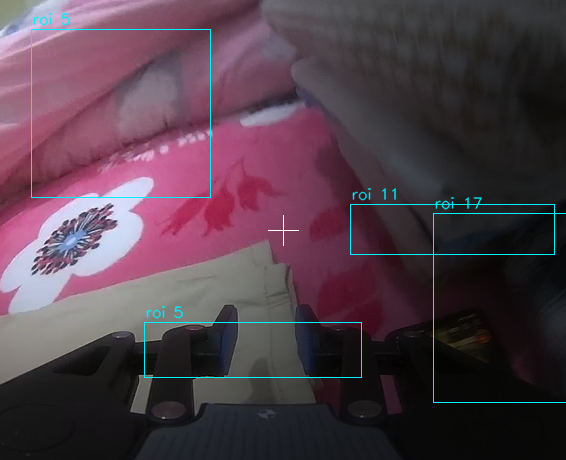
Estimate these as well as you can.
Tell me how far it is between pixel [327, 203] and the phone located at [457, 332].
18.9 cm
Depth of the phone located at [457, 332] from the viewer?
19.4 cm
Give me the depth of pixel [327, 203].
34.2 cm
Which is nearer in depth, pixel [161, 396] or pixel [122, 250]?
pixel [161, 396]
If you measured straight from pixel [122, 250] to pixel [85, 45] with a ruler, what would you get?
31.4 cm
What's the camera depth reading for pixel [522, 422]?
4.5 cm
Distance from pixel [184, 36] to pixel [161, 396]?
55.4 cm
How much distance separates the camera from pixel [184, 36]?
46.6 cm
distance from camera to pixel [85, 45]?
37.1 cm
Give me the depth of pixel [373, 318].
22.5 cm
